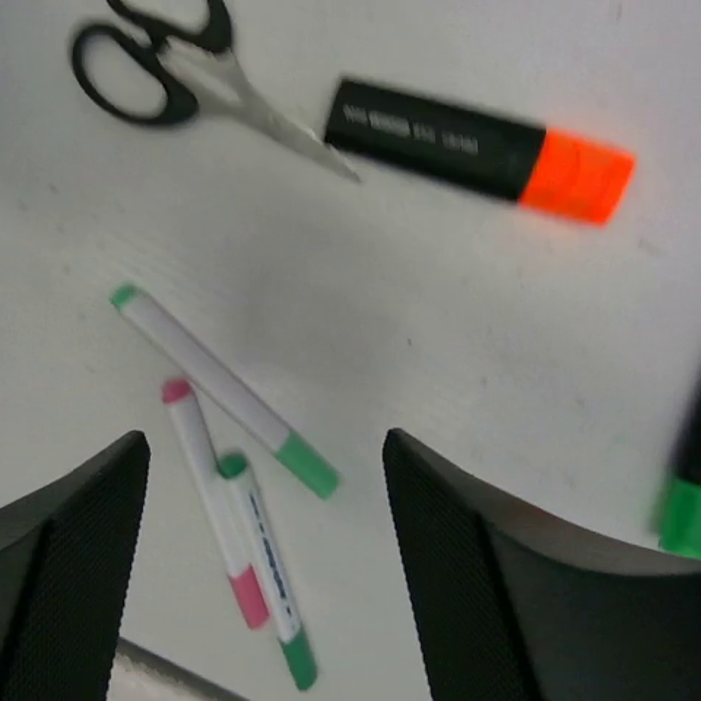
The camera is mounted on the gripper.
Tell me the gap between the fingertips and the green-capped black highlighter at column 695, row 482.
approx 7.3 inches
Do I correct left or right to get aligned with the black-handled scissors at column 175, row 70?
Left, that's it.
How far forward of the tool tip is the black-handled scissors at column 175, row 70, along the tool axis?
Around 5.3 inches forward.
